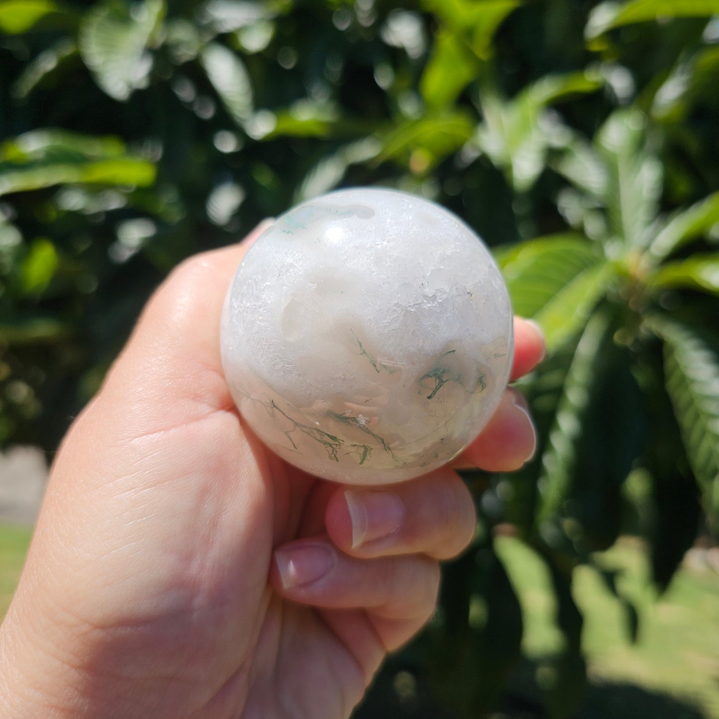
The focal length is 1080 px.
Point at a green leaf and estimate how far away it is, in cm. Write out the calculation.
Position in the image: (589, 439)
Edges: (573, 551), (612, 309)
Size in the image = √((612 - 573)² + (551 - 309)²) = 245 px
Real size ≈ 17.2 cm
Depth = focal length · real size / size in the image = 1080 · 17.2 / 245 = 75.8 cm
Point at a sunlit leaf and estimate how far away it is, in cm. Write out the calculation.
Position in the image: (569, 421)
Edges: (541, 529), (599, 311)
Size in the image = √((599 - 541)² + (529 - 311)²) = 226 px
Real size ≈ 15.3 cm
Depth = focal length · real size / size in the image = 1080 · 15.3 / 226 = 73.1 cm
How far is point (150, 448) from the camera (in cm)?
61.0
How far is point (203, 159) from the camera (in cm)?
89.4
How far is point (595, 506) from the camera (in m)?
0.768
